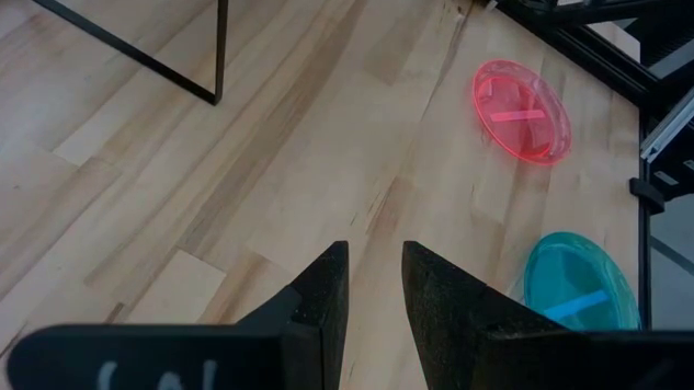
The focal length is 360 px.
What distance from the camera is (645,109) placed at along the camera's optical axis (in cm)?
58.5

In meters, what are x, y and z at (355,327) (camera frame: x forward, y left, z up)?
(0.298, -0.007, -0.112)

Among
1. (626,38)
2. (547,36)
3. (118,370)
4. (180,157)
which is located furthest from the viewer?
(626,38)

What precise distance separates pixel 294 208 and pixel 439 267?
0.245m

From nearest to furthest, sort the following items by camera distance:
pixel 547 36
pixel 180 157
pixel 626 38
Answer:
pixel 180 157 < pixel 547 36 < pixel 626 38

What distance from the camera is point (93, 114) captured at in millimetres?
291

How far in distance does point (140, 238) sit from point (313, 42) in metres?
0.271

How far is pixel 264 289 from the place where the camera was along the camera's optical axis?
285 millimetres

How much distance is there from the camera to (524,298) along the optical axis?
0.365m

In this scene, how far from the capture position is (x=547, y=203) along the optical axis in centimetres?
43.1

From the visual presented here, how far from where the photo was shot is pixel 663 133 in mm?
528

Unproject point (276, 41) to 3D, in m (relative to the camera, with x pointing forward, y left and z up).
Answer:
(0.384, 0.076, 0.166)

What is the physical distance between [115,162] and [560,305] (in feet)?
1.480

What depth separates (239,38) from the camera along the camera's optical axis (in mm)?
369

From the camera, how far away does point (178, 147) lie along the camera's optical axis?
11.98 inches

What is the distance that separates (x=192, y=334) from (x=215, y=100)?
0.327m

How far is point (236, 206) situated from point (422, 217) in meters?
0.182

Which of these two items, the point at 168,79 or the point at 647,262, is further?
the point at 647,262

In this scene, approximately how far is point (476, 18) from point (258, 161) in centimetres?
41.3

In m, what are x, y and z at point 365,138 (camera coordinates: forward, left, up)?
(0.375, -0.020, 0.059)

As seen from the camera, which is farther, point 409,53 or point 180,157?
point 409,53

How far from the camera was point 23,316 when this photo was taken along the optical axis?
0.228m

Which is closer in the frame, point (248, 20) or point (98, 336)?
point (98, 336)
